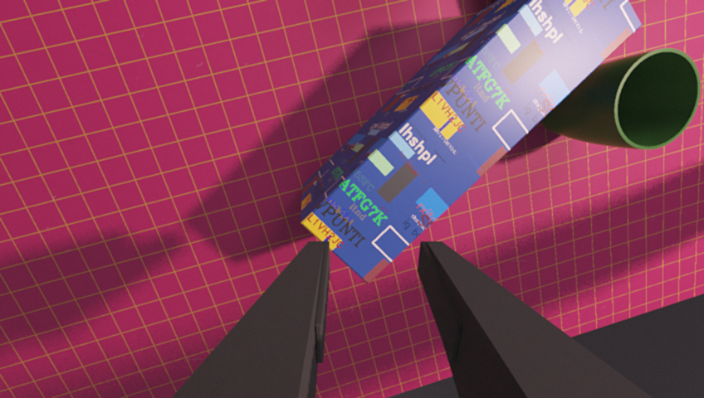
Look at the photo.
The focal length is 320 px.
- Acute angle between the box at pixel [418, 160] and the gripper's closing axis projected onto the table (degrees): 44°
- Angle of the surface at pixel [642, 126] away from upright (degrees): 4°
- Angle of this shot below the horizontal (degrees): 75°
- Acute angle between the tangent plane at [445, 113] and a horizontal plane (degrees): 0°
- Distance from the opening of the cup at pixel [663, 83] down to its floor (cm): 7.1 cm
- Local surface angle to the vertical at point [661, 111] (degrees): 2°
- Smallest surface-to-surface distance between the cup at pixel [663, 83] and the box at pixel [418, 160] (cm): 2.9 cm
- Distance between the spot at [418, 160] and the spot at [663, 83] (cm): 18.9 cm
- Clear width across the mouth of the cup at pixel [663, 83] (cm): 5.4 cm
